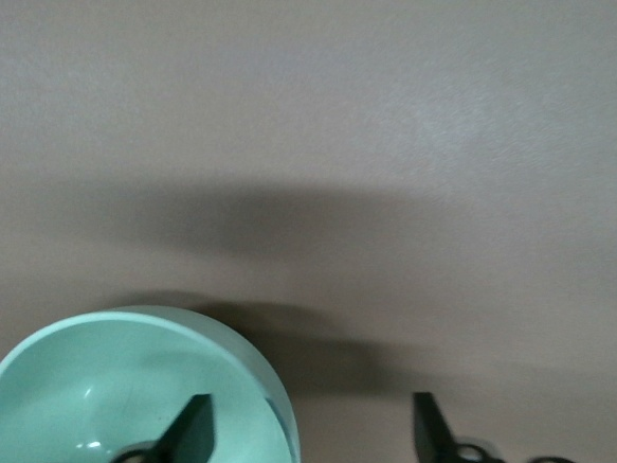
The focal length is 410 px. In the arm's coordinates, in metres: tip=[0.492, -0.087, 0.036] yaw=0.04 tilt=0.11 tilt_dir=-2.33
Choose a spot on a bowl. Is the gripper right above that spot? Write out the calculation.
Bowl: at (107, 393)
Where the gripper would land: (325, 359)
Gap right in the picture ≈ -0.111 m
Gap up in the picture ≈ -0.017 m
Picture right, in the arm's axes = (cos(yaw), sin(yaw)) = (cos(0.04), sin(0.04)) = (0.999, 0.040)
Picture up, in the arm's axes = (-sin(yaw), cos(yaw)) = (-0.040, 0.999)
Move = gap right * picture right + gap up * picture up = -0.111 * (0.999, 0.040) + (-0.017) * (-0.040, 0.999) = (-0.110, -0.021) m
Target = tip + move = (0.492, -0.087) + (-0.110, -0.021) = (0.382, -0.108) m
Distance to move = sqrt((-0.110)^2 + (-0.021)^2) = 0.112 m
Lined up (within 0.02 m)? 0.112 >= 0.02, so no
